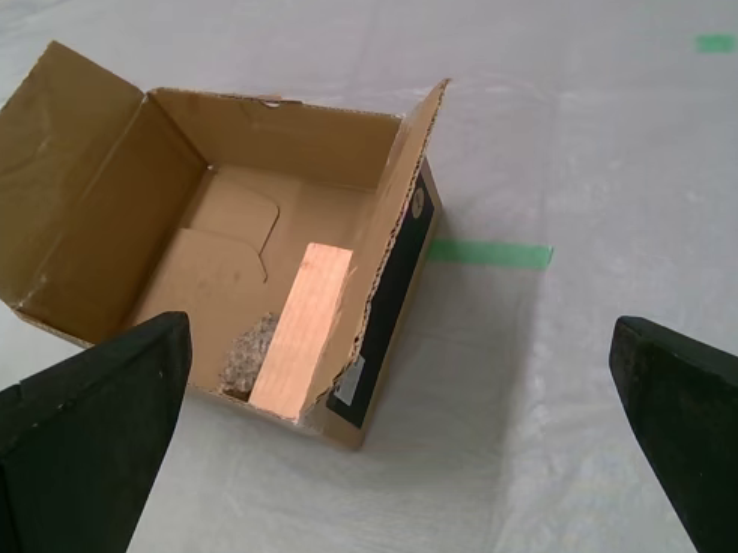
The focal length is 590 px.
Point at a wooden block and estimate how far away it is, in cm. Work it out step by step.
Location: (278, 394)
Edges: (272, 411), (335, 247)
Apparent span = √((335 - 272)² + (411 - 247)²) = 176 px
True span ≈ 11.8 cm
Depth = focal length × true span / apparent span = 590 × 11.8 / 176 = 39.6 cm
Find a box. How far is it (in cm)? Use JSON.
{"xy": [108, 206], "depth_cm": 45.6}
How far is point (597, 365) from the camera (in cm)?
37.4
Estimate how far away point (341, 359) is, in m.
0.251
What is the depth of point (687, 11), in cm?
49.5
